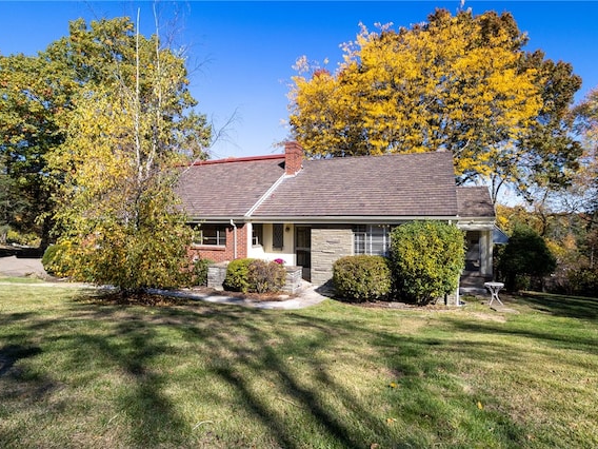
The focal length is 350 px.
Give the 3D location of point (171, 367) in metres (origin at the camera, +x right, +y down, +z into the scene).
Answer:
(-1.64, 1.82, 4.49)

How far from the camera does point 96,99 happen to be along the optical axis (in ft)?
33.3

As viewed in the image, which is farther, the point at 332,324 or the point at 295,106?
the point at 295,106

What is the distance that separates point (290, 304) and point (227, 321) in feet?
12.1

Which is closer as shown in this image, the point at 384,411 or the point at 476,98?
the point at 384,411

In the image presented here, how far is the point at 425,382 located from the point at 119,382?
3.61m

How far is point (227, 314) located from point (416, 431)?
5.90 metres

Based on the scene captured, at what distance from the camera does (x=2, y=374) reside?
3918 millimetres

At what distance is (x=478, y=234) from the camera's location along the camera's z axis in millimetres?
19531

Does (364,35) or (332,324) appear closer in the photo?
(332,324)

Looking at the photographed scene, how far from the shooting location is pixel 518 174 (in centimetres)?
2480

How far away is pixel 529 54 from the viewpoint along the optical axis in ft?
86.0

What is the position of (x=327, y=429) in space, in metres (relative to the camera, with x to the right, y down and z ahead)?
(0.27, 1.90, 3.27)

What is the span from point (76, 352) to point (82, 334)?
96 cm

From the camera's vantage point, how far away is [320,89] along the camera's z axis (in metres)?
24.9

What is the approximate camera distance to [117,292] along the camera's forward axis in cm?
1015

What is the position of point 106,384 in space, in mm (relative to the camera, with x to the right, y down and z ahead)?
(-2130, 1768, 3886)

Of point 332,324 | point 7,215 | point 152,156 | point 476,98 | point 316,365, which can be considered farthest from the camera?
point 7,215

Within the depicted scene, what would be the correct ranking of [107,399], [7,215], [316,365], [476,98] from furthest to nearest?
[7,215] → [476,98] → [316,365] → [107,399]

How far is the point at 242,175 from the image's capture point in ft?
60.7

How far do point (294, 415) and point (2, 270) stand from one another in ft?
74.2

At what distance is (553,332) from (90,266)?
1118cm

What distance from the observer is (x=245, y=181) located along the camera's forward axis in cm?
1766
